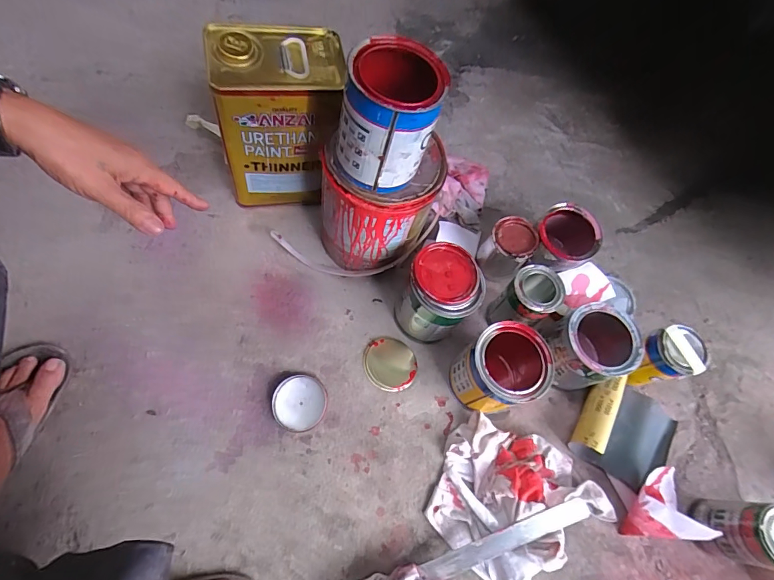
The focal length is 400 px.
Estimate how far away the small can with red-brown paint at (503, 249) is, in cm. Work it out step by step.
Endpoints: (526, 219), (487, 279)
Physical size ≈ 12.0 cm
Size in pixels = √((526 - 487)² + (279 - 219)²) = 72 px
Depth = focal length · physical size / size in pixels = 400 · 12.0 / 72 = 66.7 cm
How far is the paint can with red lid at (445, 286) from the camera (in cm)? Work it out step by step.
Endpoints: (460, 246), (423, 343)
Physical size ≈ 15.6 cm
Size in pixels = √((460 - 423)² + (343 - 246)²) = 104 px
Depth = focal length · physical size / size in pixels = 400 · 15.6 / 104 = 60.0 cm
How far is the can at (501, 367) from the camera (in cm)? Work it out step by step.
Endpoints: (449, 370), (553, 370)
Physical size ≈ 15.0 cm
Size in pixels = 553 - 449 = 104 px
Depth = focal length · physical size / size in pixels = 400 · 15.0 / 104 = 57.7 cm
